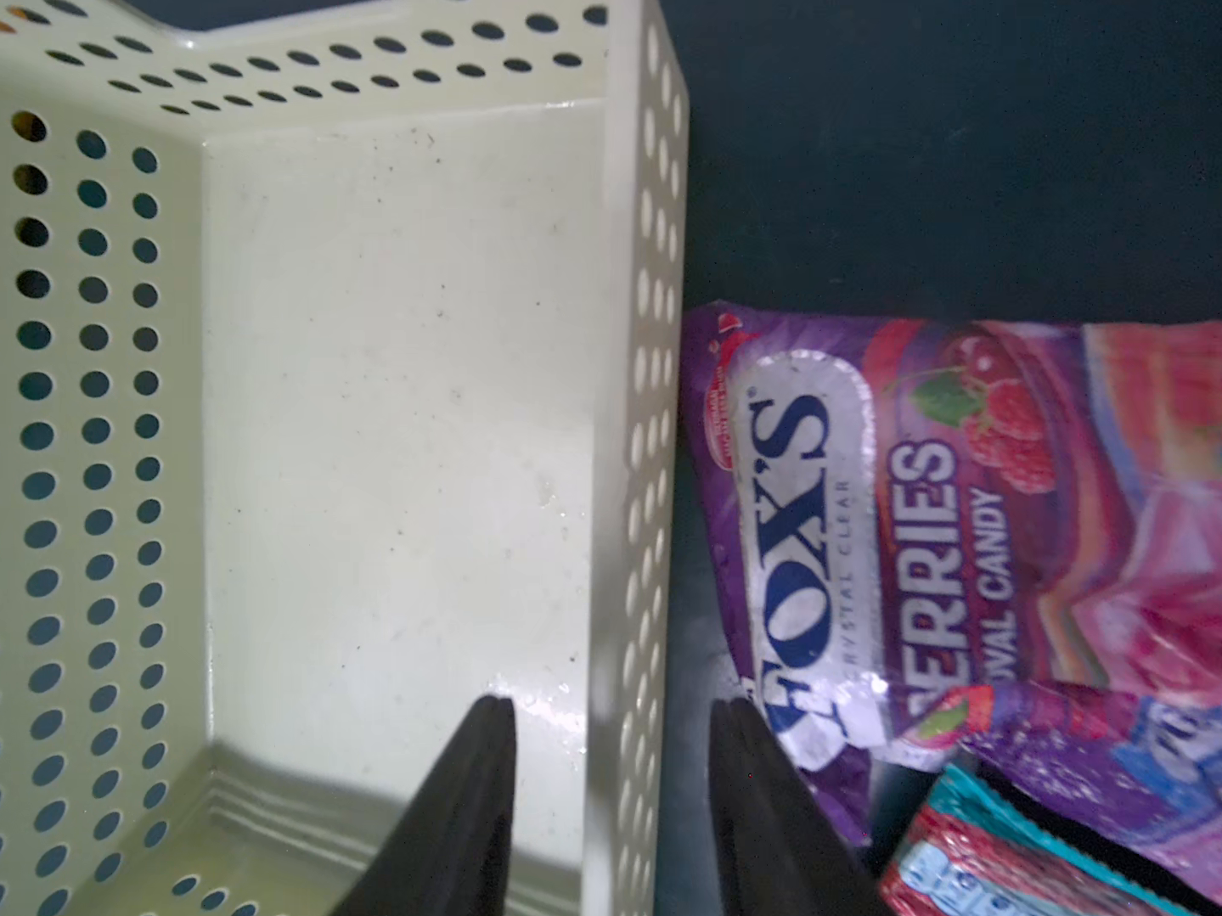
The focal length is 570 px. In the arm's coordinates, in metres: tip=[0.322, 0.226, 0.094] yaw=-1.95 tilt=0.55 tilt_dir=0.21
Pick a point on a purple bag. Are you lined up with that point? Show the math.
Purple bag: at (1003, 528)
Where the gripper would land: (603, 732)
Offset right in the image ≈ 0.068 m
Offset up in the image ≈ 0.028 m
Image right, in the arm's axes = (cos(yaw), sin(yaw)) = (cos(-1.95), sin(-1.95)) = (-0.370, -0.929)
Image up, in the arm's axes = (-sin(yaw), cos(yaw)) = (0.929, -0.370)
Move = offset right * image right + offset up * image up = 0.068 * (-0.370, -0.929) + 0.028 * (0.929, -0.370) = (0.001, -0.074) m
Target = tip + move = (0.322, 0.226) + (0.001, -0.074) = (0.323, 0.152) m
Length of the move = sqrt(0.001^2 + (-0.074)^2) = 0.074 m
Lined up (within 0.02 m)? 0.074 >= 0.02, so no
